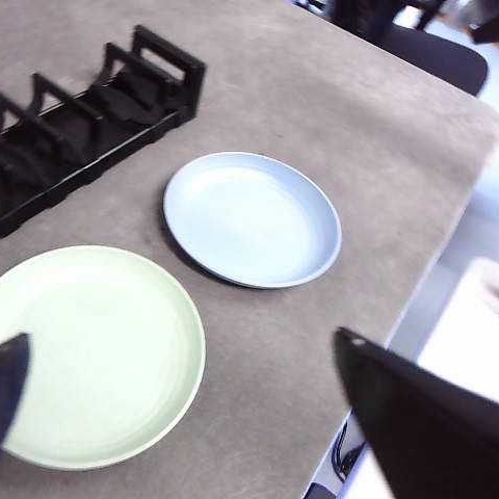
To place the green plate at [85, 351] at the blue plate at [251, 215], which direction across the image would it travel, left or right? right
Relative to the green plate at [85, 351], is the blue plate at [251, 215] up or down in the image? up
